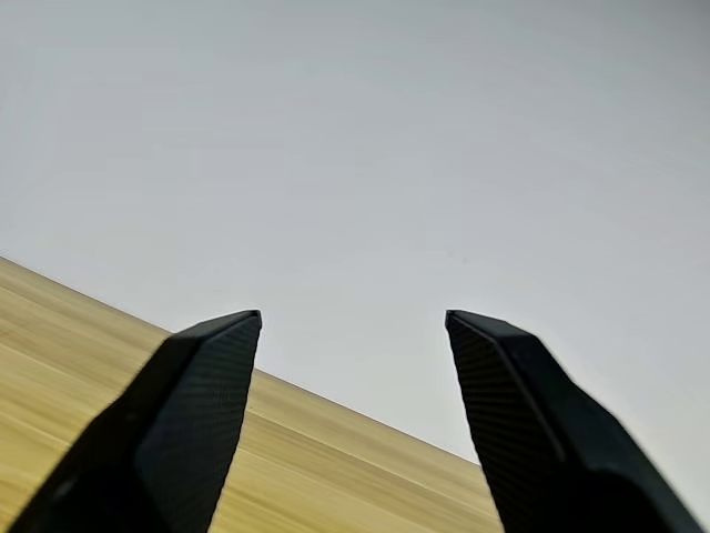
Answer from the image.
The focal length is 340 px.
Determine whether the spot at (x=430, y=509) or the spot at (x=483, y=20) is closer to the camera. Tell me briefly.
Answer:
The spot at (x=430, y=509).
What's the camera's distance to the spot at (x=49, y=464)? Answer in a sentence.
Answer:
I'd estimate 0.270 m.
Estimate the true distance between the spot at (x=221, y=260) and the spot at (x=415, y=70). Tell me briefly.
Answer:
Roughly 0.537 m.
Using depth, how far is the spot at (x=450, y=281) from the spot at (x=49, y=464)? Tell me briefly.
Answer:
Just about 0.623 m.
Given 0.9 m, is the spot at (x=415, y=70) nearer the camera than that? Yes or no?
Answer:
Yes
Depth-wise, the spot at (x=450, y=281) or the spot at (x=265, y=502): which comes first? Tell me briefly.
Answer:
the spot at (x=265, y=502)
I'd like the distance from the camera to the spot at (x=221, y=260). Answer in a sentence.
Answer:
The camera is 0.707 m from the spot at (x=221, y=260).
